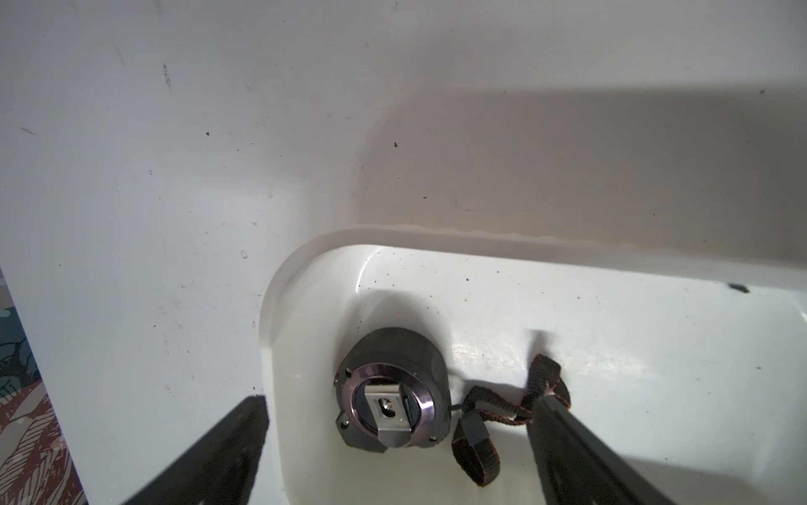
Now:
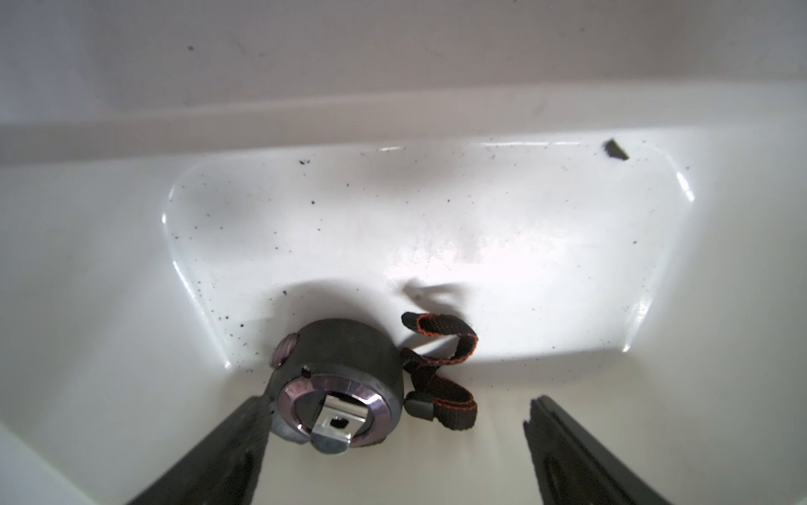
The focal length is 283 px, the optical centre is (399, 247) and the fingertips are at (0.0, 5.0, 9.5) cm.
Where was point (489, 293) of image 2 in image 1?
[603, 385]
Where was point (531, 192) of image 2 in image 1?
[654, 305]
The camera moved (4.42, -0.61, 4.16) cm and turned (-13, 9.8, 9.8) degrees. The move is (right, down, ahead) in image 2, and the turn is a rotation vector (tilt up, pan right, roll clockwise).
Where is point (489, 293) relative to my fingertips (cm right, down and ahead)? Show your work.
Same point in image 1: (603, 385)
Lens distortion: small
Without the rotation = (603, 385) rotated by (13, -9.8, -9.8) degrees = (539, 277)
Disparity in x = 539 - 489 = 50 px
Pixels from centre = 539 - 399 = 140 px
Depth = (focal length * move right - pixels from centre * move ahead) / disparity = (283 * 4.42 - 140 * 4.16) / 50 = (1250.86 - 582.4) / 50 = 668.46 / 50 = 13.4 cm
Right of the camera = (x - centre x) * depth / focal length = (489 - 399) * 13.4 / 283 = 4.3 cm
Down from the camera = (y - centre y) * depth / focal length = (293 - 247) * 13.4 / 283 = 2.2 cm
Offset = (right, down, depth) - fingertips = (4.3, 2.2, 13.4) - (0.0, 5.0, 9.5) = (4.3, -2.8, 3.9) cm
Would closing now pinch that exact spot? no
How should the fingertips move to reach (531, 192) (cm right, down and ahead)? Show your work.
Same point in image 1: (654, 305)
Lens distortion: small
Without the rotation = (654, 305) rotated by (13, -9.8, -9.8) degrees = (577, 202)
Disparity in x = 577 - 531 = 46 px
Pixels from centre = 577 - 399 = 178 px
Depth = (focal length * move right - pixels from centre * move ahead) / disparity = (283 * 4.42 - 178 * 4.16) / 46 = (1250.86 - 740.48) / 46 = 510.38 / 46 = 11.1 cm
Right of the camera ≈ 5.2 cm
Down from the camera ≈ -2.0 cm
Offset = (right, down, depth) - fingertips = (5.2, -2.0, 11.1) - (0.0, 5.0, 9.5) = (5.2, -7.0, 1.6) cm
Would closing now pinch that exact spot? no
